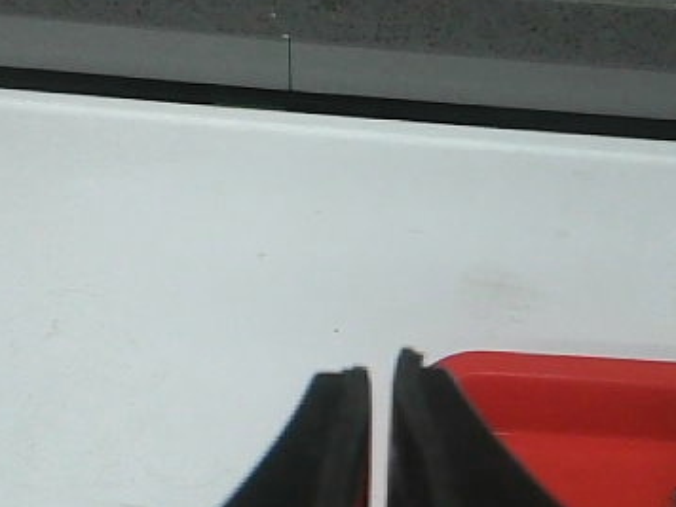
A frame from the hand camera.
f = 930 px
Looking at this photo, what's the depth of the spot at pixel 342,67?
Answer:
About 551 mm
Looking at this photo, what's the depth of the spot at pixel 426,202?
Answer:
About 522 mm
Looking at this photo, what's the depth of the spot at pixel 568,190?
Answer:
About 531 mm
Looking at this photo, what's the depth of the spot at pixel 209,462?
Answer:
About 411 mm
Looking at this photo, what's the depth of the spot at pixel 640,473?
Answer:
About 408 mm
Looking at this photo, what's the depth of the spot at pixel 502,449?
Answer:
About 91 mm
